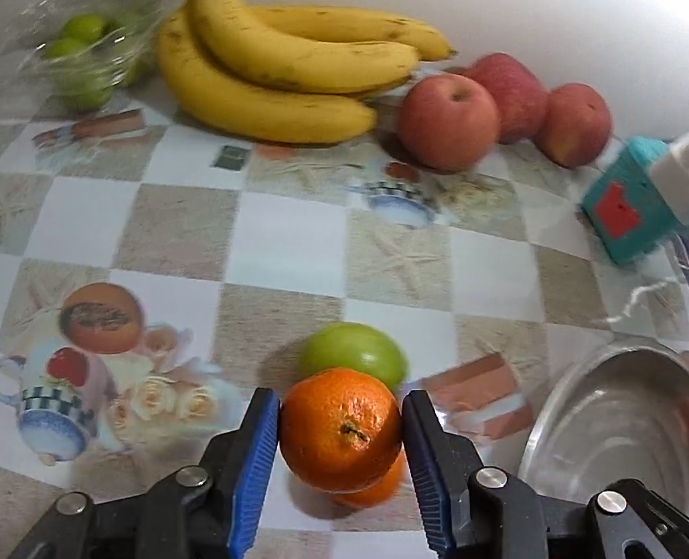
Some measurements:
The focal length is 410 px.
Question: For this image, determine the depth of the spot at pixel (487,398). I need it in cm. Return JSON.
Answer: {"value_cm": 21.6}

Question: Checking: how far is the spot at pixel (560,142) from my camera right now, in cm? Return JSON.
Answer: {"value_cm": 31.5}

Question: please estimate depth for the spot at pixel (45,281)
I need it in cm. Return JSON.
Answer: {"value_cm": 19.3}

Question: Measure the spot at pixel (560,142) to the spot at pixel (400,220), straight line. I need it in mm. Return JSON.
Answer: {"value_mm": 187}

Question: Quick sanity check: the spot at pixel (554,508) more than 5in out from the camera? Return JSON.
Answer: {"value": false}

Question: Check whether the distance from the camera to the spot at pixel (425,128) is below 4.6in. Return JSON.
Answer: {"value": false}

